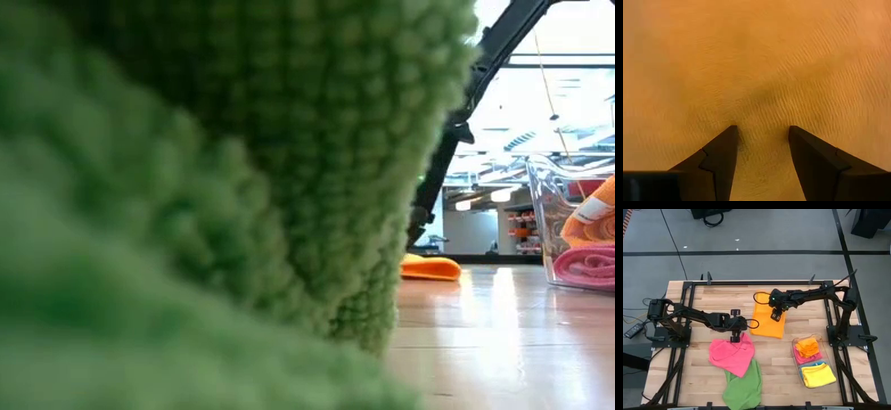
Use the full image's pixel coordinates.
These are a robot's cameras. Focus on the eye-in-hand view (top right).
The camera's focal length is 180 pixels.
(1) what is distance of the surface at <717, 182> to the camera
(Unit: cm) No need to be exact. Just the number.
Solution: 6
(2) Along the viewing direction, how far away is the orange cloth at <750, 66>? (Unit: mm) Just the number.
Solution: 109
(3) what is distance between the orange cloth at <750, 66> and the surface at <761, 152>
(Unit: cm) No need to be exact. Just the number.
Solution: 5
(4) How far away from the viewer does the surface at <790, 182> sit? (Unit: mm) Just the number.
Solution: 110
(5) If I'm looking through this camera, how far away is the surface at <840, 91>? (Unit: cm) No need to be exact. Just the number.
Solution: 12
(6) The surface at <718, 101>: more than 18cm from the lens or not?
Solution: no
